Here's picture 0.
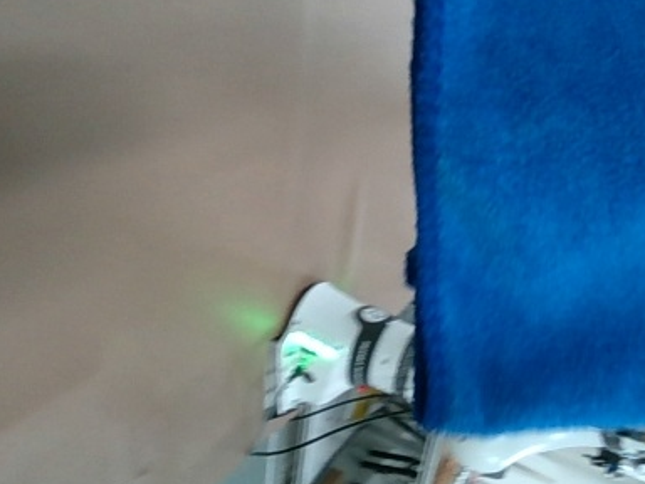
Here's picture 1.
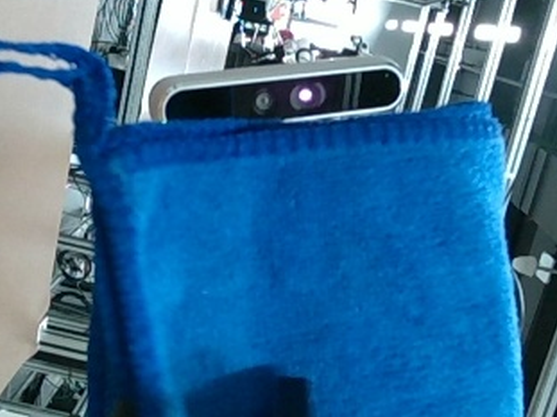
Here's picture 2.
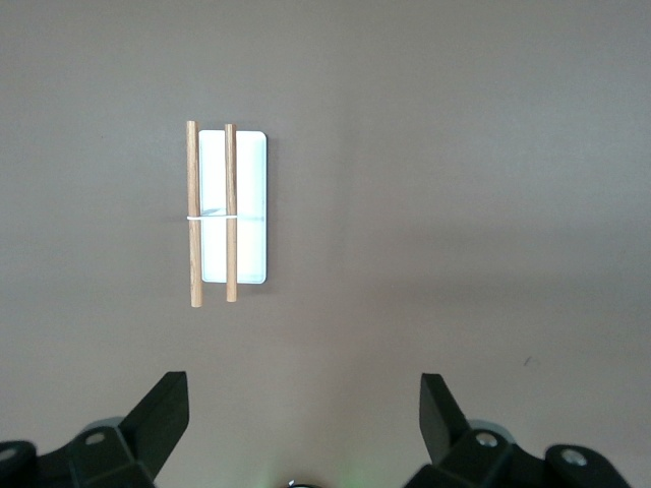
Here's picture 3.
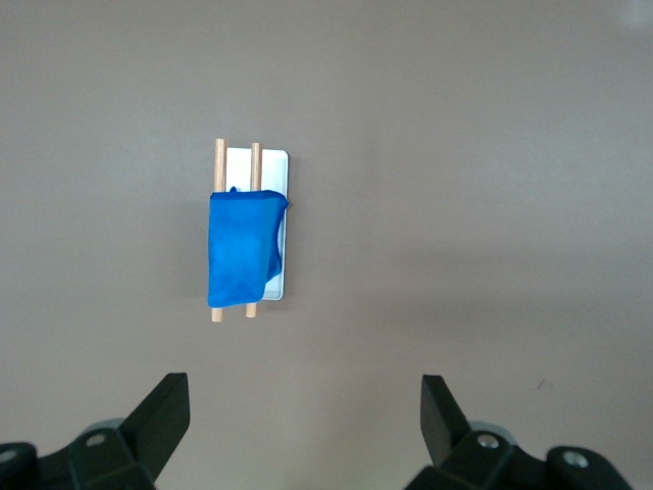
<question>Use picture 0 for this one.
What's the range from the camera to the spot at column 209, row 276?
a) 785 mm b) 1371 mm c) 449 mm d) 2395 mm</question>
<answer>a</answer>
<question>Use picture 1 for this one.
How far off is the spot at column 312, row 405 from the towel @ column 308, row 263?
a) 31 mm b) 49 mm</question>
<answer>a</answer>
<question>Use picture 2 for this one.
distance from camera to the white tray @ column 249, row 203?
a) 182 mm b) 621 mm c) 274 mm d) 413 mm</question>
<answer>b</answer>
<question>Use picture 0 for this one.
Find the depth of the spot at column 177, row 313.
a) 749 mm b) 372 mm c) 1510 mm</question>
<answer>a</answer>
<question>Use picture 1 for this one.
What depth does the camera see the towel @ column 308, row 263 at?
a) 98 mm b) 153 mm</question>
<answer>b</answer>
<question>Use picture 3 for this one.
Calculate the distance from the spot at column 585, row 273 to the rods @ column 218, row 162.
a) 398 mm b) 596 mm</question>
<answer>b</answer>
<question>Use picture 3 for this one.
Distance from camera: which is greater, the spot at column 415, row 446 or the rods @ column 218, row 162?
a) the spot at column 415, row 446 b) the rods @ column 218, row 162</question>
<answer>a</answer>
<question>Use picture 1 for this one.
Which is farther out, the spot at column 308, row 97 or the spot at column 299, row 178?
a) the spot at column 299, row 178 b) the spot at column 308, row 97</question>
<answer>b</answer>
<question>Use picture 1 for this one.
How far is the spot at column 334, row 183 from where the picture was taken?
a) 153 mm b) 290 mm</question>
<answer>a</answer>
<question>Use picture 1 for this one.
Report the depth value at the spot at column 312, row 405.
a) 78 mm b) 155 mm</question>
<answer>b</answer>
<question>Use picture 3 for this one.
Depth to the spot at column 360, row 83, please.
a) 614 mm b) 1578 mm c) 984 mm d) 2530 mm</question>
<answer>a</answer>
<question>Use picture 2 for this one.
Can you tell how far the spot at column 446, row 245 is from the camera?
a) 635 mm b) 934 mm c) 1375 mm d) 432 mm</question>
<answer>a</answer>
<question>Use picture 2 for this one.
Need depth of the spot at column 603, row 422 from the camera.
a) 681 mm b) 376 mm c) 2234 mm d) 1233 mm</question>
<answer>a</answer>
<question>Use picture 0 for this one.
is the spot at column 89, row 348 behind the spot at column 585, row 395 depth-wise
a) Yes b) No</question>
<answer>a</answer>
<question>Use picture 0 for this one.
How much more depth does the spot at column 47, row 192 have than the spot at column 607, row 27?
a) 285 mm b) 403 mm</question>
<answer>b</answer>
